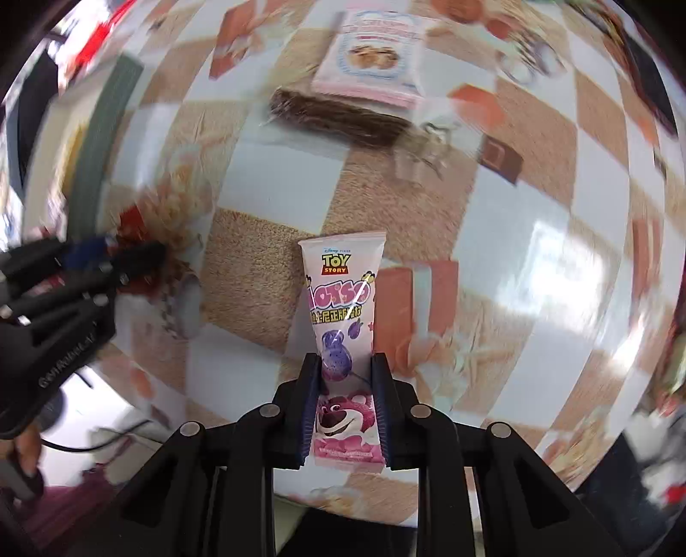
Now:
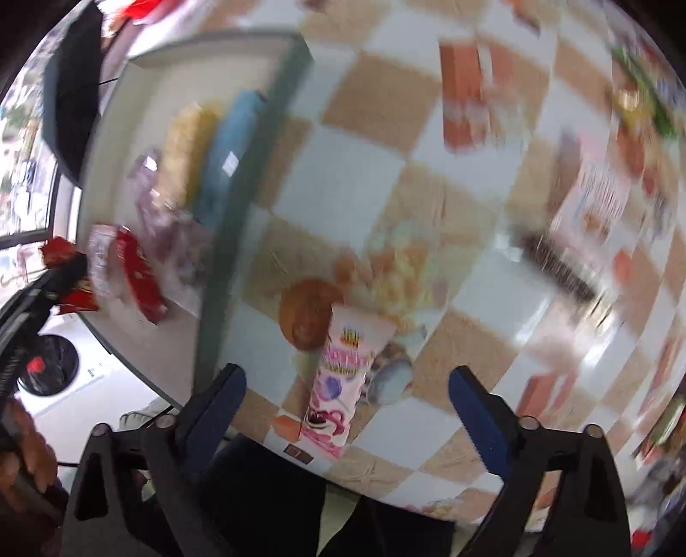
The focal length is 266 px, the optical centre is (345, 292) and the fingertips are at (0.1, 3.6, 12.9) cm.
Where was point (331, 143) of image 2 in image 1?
[142, 117]
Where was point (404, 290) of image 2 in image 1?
[179, 205]
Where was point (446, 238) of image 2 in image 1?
[206, 144]
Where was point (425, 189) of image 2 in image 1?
[191, 116]
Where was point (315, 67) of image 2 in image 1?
[143, 71]
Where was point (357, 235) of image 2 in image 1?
[149, 174]
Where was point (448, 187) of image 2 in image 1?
[208, 105]
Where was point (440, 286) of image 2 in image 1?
[205, 190]
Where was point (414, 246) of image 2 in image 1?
[182, 164]
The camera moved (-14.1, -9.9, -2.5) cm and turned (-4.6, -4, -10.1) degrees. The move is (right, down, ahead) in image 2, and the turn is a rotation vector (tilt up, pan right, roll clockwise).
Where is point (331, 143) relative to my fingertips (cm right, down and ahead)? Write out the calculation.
In image 1: (142, 117)
Lens distortion: too large to triangulate
Estimated depth ≈ 17.7 cm
Right of the camera ≈ -1.0 cm
Down from the camera ≈ -11.2 cm
Offset = (right, down, depth) − fingertips = (-1.0, -11.2, 17.7) − (0.1, 3.6, 12.9) = (-1.1, -14.8, 4.8) cm
If I closed now, would that point be between the fingertips? no
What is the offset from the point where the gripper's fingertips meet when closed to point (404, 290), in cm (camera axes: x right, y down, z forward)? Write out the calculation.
In image 1: (179, 205)
Lens distortion: too large to triangulate
Estimated depth ≈ 18.7 cm
Right of the camera = (x − centre x) × depth / focal length = (404 − 345) × 18.7 / 266 = 4.1 cm
Down from the camera = (y − centre y) × depth / focal length = (290 − 292) × 18.7 / 266 = -0.1 cm
Offset = (right, down, depth) − fingertips = (4.1, -0.1, 18.7) − (0.1, 3.6, 12.9) = (4.0, -3.7, 5.8) cm
If I closed now, would that point be between the fingertips? no
